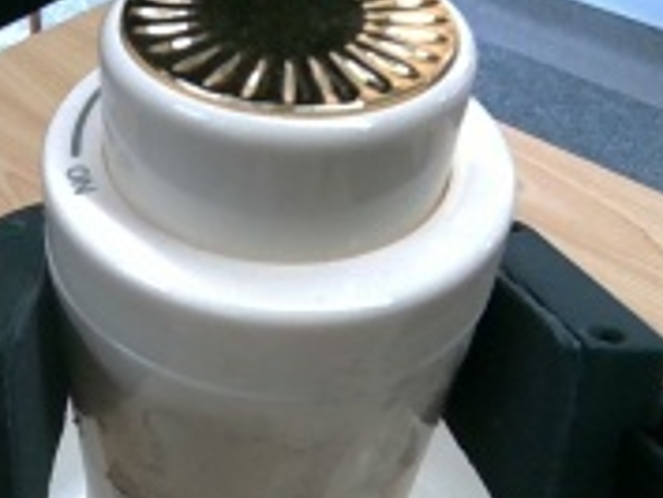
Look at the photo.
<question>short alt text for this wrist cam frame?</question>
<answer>White cylindrical device between gripper jaws</answer>
<question>How far is the white grinder jar at 279,312 from where the picture was taken?</question>
<answer>0.060 meters</answer>
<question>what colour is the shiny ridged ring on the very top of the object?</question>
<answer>The ridged ring is gold.</answer>
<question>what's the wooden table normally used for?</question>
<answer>Putting things on or working at</answer>
